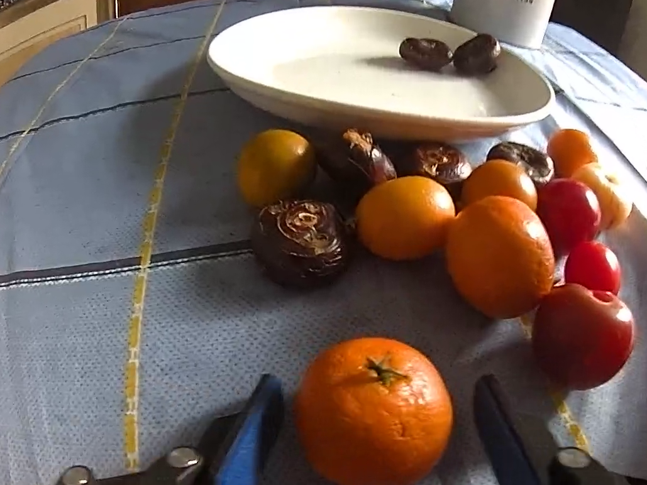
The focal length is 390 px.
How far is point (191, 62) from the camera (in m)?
0.28
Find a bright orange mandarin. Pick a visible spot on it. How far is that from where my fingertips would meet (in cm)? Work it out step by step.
Where the fingertips would meet: pixel (376, 387), depth ≈ 13.1 cm
Bright orange mandarin: pixel (373, 407), depth ≈ 9.3 cm
Forward = object depth - fingertip depth = 9.3 - 13.1 = -3.8 cm
Right of the fingertips ≈ -0.1 cm
Down from the fingertips ≈ -0.5 cm
Total distance = √(forward² + right² + down²) = √((-3.8)² + (-0.1)² + (-0.5)²) = 3.8 cm
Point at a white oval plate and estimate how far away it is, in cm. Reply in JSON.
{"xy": [327, 67], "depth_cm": 26.6}
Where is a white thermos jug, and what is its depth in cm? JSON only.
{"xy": [495, 10], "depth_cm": 39.2}
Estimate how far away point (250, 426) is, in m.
0.09
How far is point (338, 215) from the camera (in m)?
0.15
